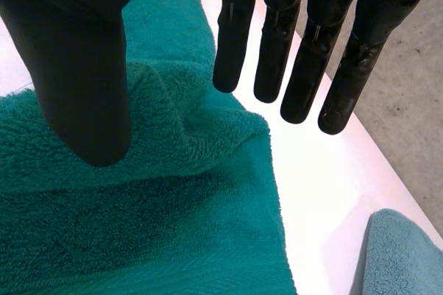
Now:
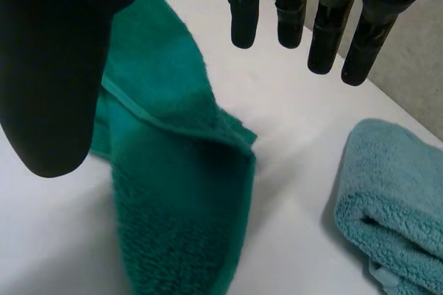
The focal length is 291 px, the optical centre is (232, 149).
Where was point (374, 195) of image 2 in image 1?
out of view
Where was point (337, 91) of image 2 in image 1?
[361, 169]
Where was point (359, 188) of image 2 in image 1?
out of view
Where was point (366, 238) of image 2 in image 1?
out of view
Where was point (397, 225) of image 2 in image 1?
out of view
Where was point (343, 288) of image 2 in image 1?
out of view
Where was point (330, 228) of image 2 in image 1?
out of view
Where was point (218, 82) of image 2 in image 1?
[275, 152]
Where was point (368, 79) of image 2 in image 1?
[384, 156]
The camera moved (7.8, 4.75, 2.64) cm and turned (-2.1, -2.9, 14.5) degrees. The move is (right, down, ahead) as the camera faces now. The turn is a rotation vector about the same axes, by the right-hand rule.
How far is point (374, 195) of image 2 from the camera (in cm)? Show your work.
Same point in image 1: out of view, so can't triangulate
Depth ≈ 19.6 cm
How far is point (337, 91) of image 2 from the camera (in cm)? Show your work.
Same point in image 1: (361, 169)
Lens distortion: small
Without the rotation = (361, 169) rotated by (2.1, 2.9, -14.5) degrees = (379, 123)
Disparity in x = 379 − 337 = 42 px
Pixels from centre = 379 − 232 = 147 px
Depth = (focal length × move right − pixels from centre × move ahead) / disparity = (291 × 7.8 − 147 × 2.64) / 42 = (2269.8 − 388.08) / 42 = 1881.72 / 42 = 44.8 cm
